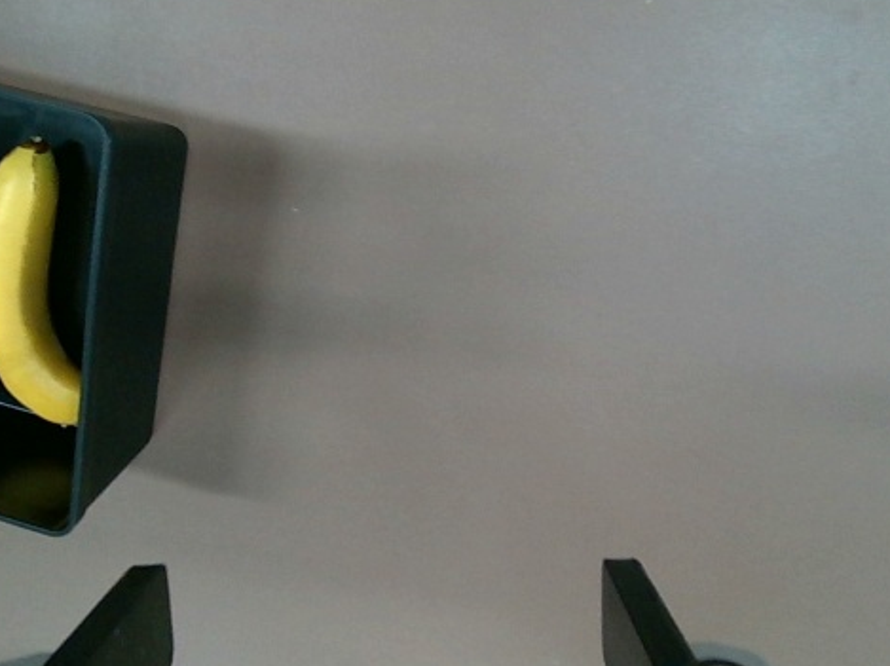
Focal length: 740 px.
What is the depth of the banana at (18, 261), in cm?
46.2
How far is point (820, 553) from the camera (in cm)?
45.3
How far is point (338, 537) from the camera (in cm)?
50.4
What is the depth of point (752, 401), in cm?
43.7
